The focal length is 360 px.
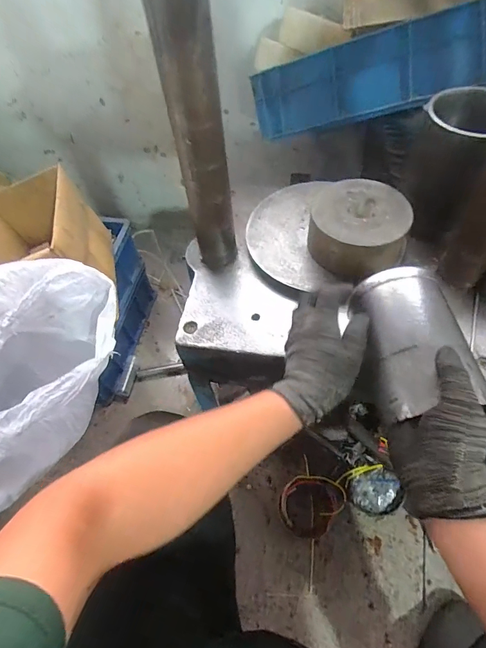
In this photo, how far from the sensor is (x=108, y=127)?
1101 mm

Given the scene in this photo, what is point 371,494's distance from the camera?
0.769 meters

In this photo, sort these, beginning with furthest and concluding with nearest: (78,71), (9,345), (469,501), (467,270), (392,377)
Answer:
(78,71)
(9,345)
(467,270)
(392,377)
(469,501)

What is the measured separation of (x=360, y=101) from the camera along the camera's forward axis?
647mm

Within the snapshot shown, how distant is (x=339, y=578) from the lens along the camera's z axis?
2.398 ft

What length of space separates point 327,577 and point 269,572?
0.118m

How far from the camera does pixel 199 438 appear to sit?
0.344 metres

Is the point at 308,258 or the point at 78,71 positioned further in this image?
the point at 78,71

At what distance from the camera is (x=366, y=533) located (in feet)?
2.512

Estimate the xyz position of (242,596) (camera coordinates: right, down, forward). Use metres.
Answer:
(-0.002, 0.543, 0.719)

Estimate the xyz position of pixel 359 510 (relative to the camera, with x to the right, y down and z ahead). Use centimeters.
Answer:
(25.2, 40.4, 78.5)

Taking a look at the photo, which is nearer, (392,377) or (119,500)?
(119,500)

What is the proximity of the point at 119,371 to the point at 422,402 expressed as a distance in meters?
0.787

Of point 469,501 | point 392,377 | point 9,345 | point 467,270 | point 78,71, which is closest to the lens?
point 469,501

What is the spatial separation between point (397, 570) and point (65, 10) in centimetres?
158.6

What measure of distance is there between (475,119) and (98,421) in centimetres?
98.9

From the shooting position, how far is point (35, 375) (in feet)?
2.394

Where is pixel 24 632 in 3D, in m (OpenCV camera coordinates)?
(-0.131, 0.184, 0.216)

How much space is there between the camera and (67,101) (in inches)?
44.74

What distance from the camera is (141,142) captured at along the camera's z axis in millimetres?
1161

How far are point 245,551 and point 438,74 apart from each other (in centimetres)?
95.7

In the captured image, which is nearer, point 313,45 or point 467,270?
point 467,270

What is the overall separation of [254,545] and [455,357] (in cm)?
63.4
